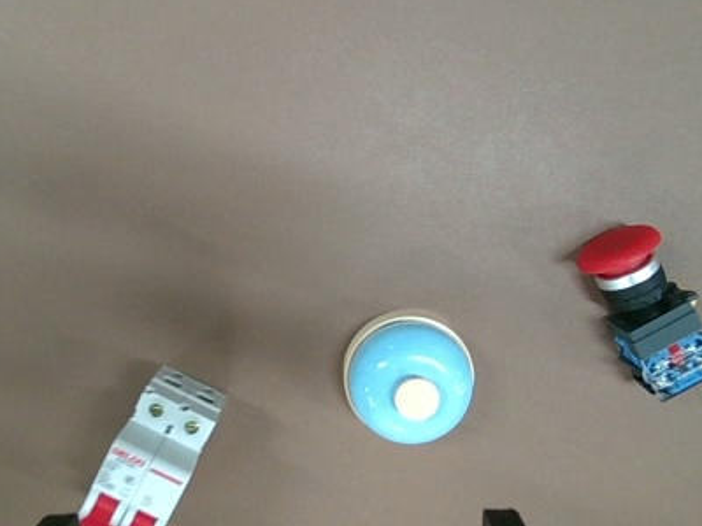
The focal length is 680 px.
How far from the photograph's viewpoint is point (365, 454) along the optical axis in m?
0.350

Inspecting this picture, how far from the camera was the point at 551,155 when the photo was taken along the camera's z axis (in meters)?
0.329

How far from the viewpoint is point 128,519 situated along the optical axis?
0.281m

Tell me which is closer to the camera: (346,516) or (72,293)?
(72,293)

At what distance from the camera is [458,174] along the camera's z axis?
0.329m

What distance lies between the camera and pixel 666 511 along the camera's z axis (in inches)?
14.15

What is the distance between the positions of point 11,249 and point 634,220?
1.000 feet

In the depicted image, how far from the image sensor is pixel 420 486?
353 millimetres

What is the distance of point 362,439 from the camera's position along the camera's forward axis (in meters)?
0.348

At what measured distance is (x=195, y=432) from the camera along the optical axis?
0.301 m

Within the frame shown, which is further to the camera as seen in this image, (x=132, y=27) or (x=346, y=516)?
(x=346, y=516)

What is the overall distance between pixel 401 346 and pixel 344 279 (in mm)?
47

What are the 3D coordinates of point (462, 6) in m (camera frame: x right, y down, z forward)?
(0.051, -0.119, 0.317)

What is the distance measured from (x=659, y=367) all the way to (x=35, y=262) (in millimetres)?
302

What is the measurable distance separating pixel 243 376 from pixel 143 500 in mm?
81

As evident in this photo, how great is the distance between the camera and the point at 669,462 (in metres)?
0.355

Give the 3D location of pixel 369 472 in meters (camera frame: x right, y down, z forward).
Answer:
(0.009, 0.109, 0.351)

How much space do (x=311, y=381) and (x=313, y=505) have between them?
0.224 feet

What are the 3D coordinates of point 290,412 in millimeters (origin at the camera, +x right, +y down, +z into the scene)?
(-31, 77, 345)

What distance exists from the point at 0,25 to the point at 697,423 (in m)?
0.395
